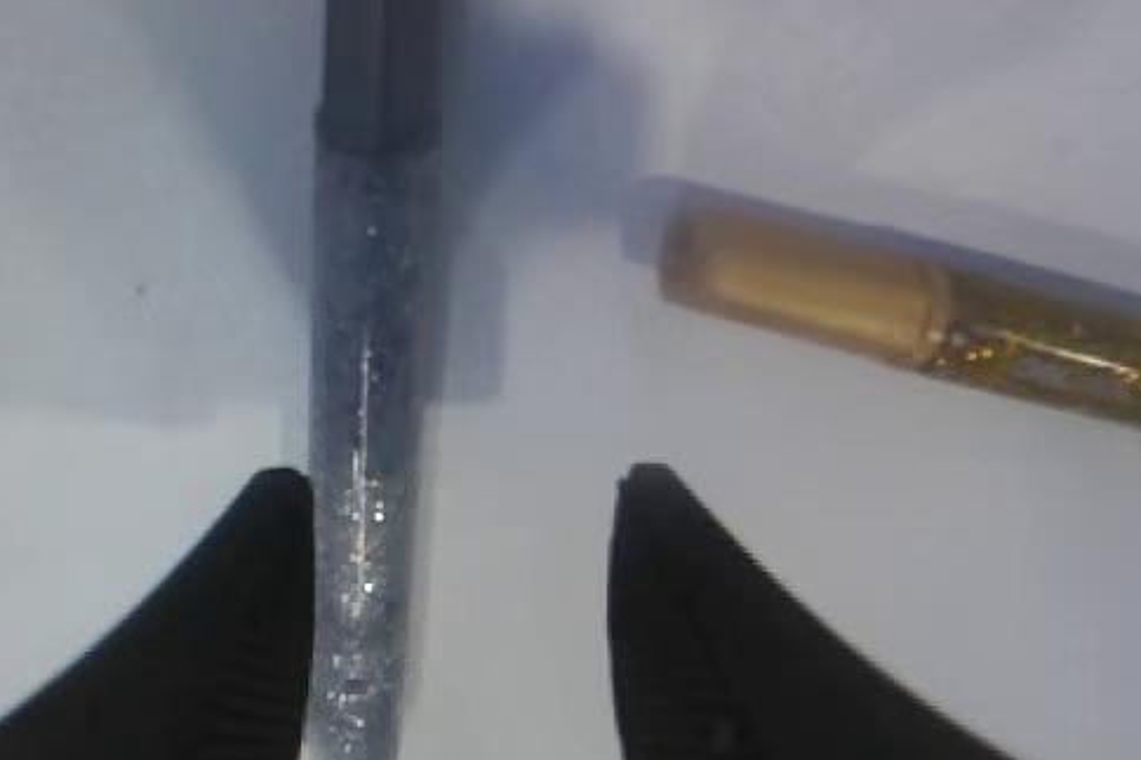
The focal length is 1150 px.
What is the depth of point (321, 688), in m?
0.161
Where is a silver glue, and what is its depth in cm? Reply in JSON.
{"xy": [368, 427], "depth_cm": 14.0}
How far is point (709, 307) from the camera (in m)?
0.137
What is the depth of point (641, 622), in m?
0.104
